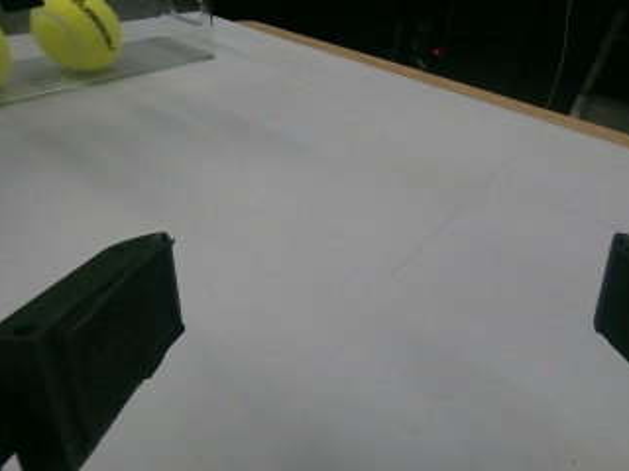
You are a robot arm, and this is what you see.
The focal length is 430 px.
[request] Along the viewing direction, how far away is the surface at (168, 222)? Use cm. Answer in a sentence.
[reply] The distance from the camera to the surface at (168, 222) is 23.8 cm.
[request] The surface at (335, 377) and the surface at (168, 222): distance? Use cm. Answer in a sentence.
[reply] The actual distance between the surface at (335, 377) and the surface at (168, 222) is close to 12.9 cm.
[request] Work out how far the surface at (311, 395) is from the surface at (246, 179). Use cm. Answer in a sentence.
[reply] The distance separating the surface at (311, 395) and the surface at (246, 179) is roughly 15.7 cm.
[request] The surface at (335, 377) — depth? Use cm. Answer in a sentence.
[reply] From where the picture was taken, the surface at (335, 377) is about 16.6 cm away.
[request] What's the distance to the surface at (122, 24) from the camera position? Use cm. Answer in a sentence.
[reply] From the lens, the surface at (122, 24) is about 38.5 cm away.
